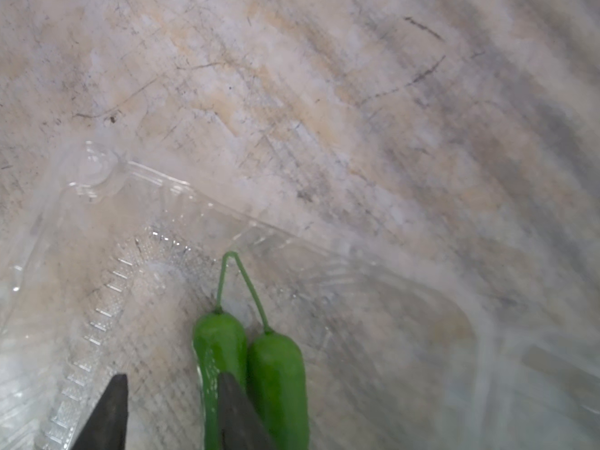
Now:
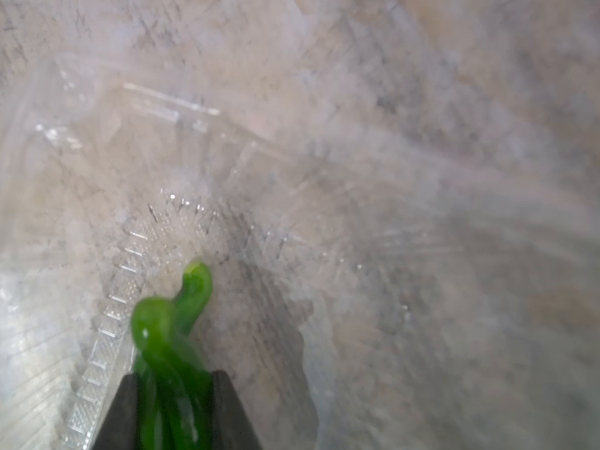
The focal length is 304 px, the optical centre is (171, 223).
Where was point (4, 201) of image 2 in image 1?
[12, 311]
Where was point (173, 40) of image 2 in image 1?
[140, 165]
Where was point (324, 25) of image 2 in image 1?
[251, 143]
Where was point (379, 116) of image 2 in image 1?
[301, 205]
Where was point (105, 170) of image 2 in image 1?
[97, 273]
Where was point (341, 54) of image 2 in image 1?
[266, 162]
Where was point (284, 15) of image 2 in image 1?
[221, 138]
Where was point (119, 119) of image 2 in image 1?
[104, 230]
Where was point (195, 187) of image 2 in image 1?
[171, 277]
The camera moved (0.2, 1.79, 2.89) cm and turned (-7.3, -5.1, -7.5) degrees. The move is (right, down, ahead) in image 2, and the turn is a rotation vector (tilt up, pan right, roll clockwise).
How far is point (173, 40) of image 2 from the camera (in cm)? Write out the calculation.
Match in image 1: (140, 165)
Lens distortion: small, but non-square pixels can throw off triangulation
Estimated depth ≈ 11.4 cm
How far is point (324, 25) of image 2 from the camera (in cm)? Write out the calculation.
Match in image 1: (251, 143)
Lens distortion: small, but non-square pixels can throw off triangulation
Estimated depth ≈ 10.9 cm
